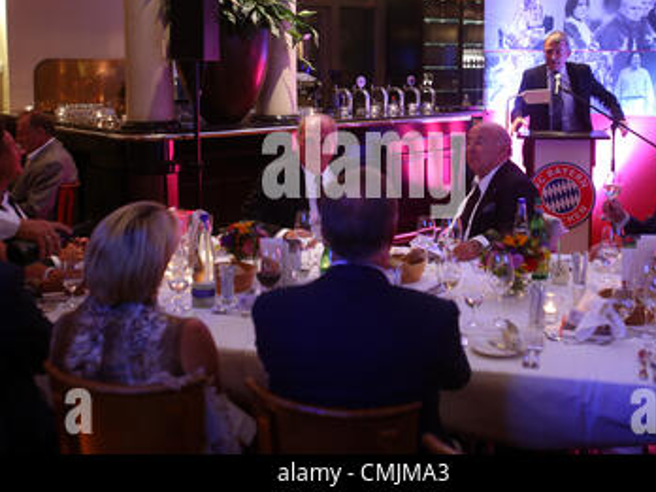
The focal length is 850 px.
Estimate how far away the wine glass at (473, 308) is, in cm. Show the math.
Endpoints: (473, 285), (476, 327)
Physical size ≈ 13.4 cm
Size in the image = sqrt((476 - 473)^2 + (327 - 285)^2) = 42 px
Depth = focal length * physical size / size in the image = 850 * 13.4 / 42 = 271.2 cm
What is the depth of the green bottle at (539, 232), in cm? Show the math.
Endpoints: (537, 194), (540, 279)
Physical size ≈ 31.2 cm
Size in the image = sqrt((540 - 537)^2 + (279 - 194)^2) = 85 px
Depth = focal length * physical size / size in the image = 850 * 31.2 / 85 = 312.0 cm
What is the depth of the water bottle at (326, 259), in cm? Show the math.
Endpoints: (325, 246), (322, 272)
Physical size ≈ 10.0 cm
Size in the image = sqrt((325 - 322)^2 + (272 - 246)^2) = 26 px
Depth = focal length * physical size / size in the image = 850 * 10.0 / 26 = 326.9 cm
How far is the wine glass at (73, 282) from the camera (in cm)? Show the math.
Endpoints: (74, 263), (72, 308)
Physical size ≈ 16.4 cm
Size in the image = sqrt((74 - 72)^2 + (308 - 263)^2) = 45 px
Depth = focal length * physical size / size in the image = 850 * 16.4 / 45 = 309.8 cm
